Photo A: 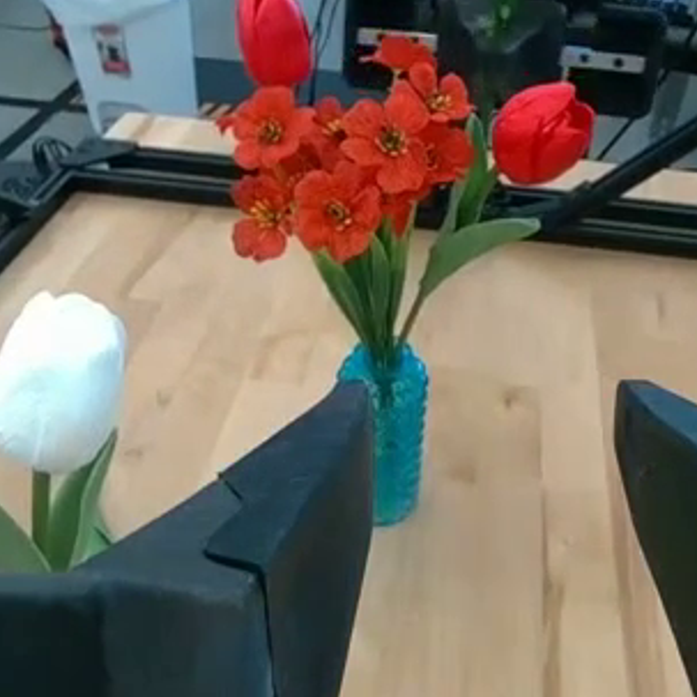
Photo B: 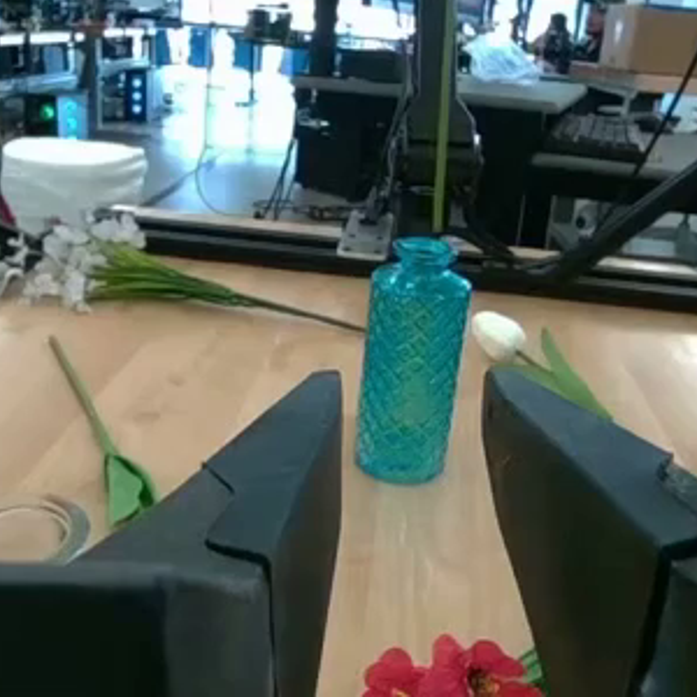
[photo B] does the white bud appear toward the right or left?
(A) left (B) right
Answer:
(B) right
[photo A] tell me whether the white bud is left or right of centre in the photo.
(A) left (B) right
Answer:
(A) left
